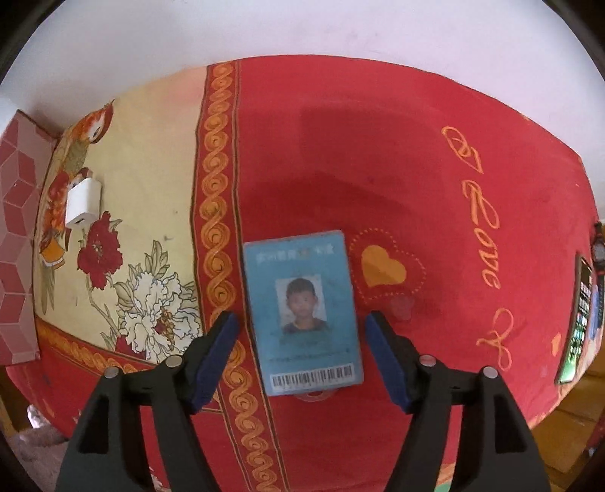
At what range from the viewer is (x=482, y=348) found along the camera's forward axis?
0.394 feet

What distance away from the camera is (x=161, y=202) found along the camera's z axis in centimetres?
13.3

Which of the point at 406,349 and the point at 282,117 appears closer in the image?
the point at 406,349

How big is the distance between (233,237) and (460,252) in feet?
0.48

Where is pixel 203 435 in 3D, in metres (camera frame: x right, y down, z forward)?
(-0.067, 0.122, 0.111)

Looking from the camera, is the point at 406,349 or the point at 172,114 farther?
the point at 172,114

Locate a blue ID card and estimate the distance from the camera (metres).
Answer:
(303, 310), 0.123 metres

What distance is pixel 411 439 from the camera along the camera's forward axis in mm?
41

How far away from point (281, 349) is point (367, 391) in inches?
2.27

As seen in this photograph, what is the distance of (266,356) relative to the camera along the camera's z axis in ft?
0.39

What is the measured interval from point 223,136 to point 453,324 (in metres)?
0.20

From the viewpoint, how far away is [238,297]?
12.5cm

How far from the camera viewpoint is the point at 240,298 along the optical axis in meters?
0.12

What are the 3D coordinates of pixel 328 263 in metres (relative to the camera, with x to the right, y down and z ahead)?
(0.014, 0.005, 0.127)

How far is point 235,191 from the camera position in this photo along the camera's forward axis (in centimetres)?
13.4

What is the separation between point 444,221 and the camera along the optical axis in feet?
0.44

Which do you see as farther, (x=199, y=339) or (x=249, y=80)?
(x=249, y=80)

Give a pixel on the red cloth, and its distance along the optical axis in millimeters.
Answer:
(378, 151), 139 millimeters

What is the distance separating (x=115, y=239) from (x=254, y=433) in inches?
6.41
